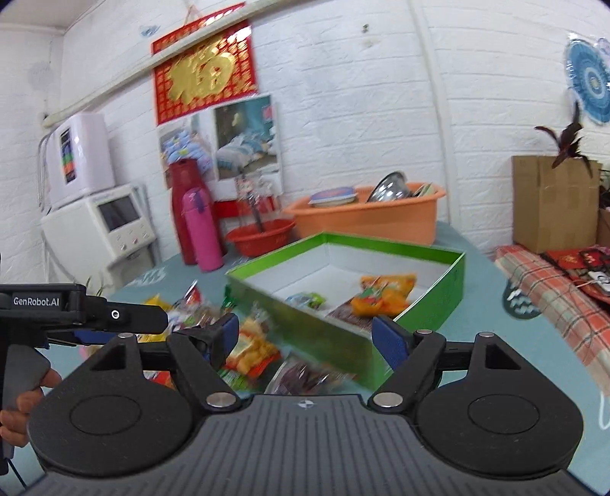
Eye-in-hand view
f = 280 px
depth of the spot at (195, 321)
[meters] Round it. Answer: Somewhere near 0.34 m.
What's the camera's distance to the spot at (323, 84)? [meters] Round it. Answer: It's 0.66 m away.
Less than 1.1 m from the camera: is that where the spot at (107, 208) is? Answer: Yes
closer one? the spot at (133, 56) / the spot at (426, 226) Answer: the spot at (426, 226)
